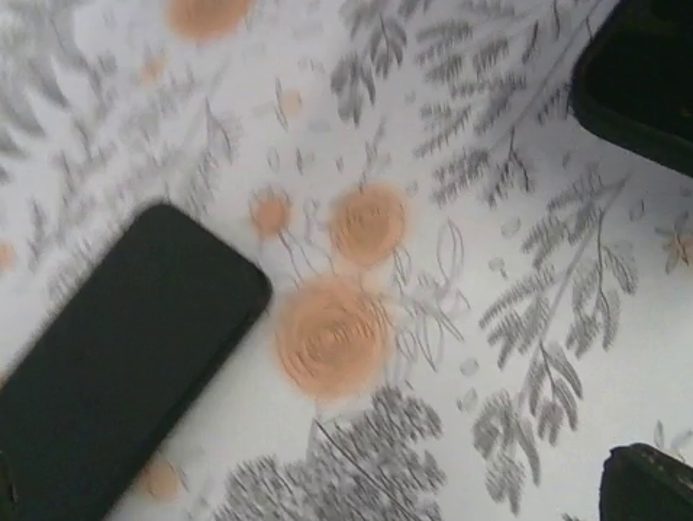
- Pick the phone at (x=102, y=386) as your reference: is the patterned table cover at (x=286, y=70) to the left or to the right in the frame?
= right
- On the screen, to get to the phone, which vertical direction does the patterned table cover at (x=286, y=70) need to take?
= down
